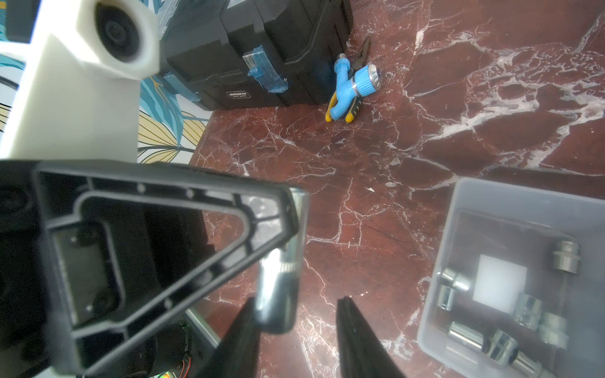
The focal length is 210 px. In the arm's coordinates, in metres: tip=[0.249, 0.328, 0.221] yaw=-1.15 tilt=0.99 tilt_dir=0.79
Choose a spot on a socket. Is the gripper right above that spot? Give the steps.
Socket: at (282, 278)
Going straight down, the gripper lands at: (298, 307)
Offset right in the picture ~ 0.008 m, ignoring height (the point only appears left of the landing spot because of the viewpoint)
Offset up in the picture ~ 0.010 m
Picture right, in the arm's axes = (cos(yaw), sin(yaw)) = (cos(-1.15), sin(-1.15)) = (0.408, -0.913)
Picture up, in the arm's axes = (-sin(yaw), cos(yaw)) = (0.913, 0.408)
Move = offset right * picture right + offset up * picture up = 0.008 * (0.408, -0.913) + 0.010 * (0.913, 0.408) = (0.012, -0.003) m
New position = tip + move = (0.249, 0.328) + (0.012, -0.003) = (0.261, 0.325) m
Distance to move = sqrt(0.012**2 + (-0.003)**2) = 0.012 m
Lined up (within 0.02 m)? 0.012 < 0.02, so yes
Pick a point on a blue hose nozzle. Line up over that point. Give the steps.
Blue hose nozzle: at (351, 86)
Going straight down, the gripper lands at: (298, 307)
Offset right in the picture ~ 0.009 m
Offset up in the picture ~ 0.274 m
Picture right, in the arm's axes = (cos(yaw), sin(yaw)) = (cos(-1.15), sin(-1.15)) = (0.408, -0.913)
Picture up, in the arm's axes = (-sin(yaw), cos(yaw)) = (0.913, 0.408)
Move = offset right * picture right + offset up * picture up = 0.009 * (0.408, -0.913) + 0.274 * (0.913, 0.408) = (0.254, 0.104) m
New position = tip + move = (0.249, 0.328) + (0.254, 0.104) = (0.503, 0.432) m
Distance to move = sqrt(0.254**2 + 0.104**2) = 0.274 m
Lined up to begin with (within 0.02 m)? 0.274 >= 0.02, so no
